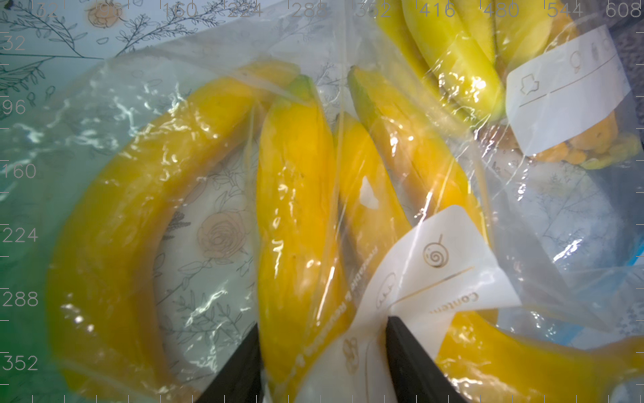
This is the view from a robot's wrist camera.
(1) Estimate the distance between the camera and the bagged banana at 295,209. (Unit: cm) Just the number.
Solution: 8.8
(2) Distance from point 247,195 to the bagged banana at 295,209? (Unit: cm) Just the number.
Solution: 6.8
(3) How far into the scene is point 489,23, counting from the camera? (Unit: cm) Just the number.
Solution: 14.3
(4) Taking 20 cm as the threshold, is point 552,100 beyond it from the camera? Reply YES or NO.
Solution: NO.
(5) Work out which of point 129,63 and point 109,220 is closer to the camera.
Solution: point 109,220
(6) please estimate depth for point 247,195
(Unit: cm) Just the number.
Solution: 14.3
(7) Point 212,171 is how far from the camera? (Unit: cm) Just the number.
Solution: 14.2
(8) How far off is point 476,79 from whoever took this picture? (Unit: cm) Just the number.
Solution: 13.9
